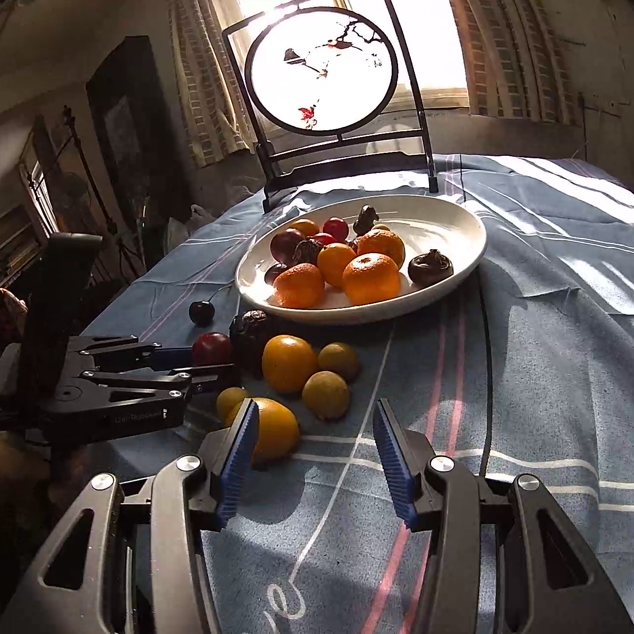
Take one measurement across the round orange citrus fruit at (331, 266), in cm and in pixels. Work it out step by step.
Real size ≈ 3.6 cm
Edge pixels: (325, 280), (342, 243)
Apparent size = √((342 − 325)² + (280 − 243)²) = 41 px
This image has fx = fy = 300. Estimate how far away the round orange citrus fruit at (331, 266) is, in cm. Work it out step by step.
Depth = focal length × real size ÷ apparent size = 300 × 3.6 ÷ 41 = 26.3 cm
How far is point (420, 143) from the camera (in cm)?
103.1
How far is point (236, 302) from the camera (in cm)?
31.8
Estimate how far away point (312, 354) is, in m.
0.192
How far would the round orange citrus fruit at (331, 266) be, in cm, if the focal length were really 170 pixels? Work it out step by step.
Depth = focal length × real size ÷ apparent size = 170 × 3.6 ÷ 41 = 14.9 cm
